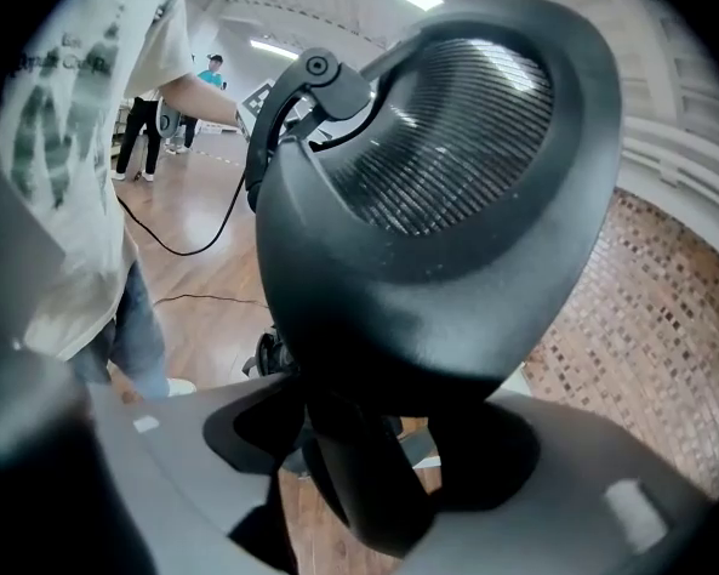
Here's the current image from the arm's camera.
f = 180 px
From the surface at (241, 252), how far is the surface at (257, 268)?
23.9 cm
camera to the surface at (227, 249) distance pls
141.2 cm
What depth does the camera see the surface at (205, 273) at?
113.9 cm
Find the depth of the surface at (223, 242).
143.9 cm
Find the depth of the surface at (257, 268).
145.6 cm
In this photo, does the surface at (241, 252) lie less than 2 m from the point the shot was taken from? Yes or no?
Yes
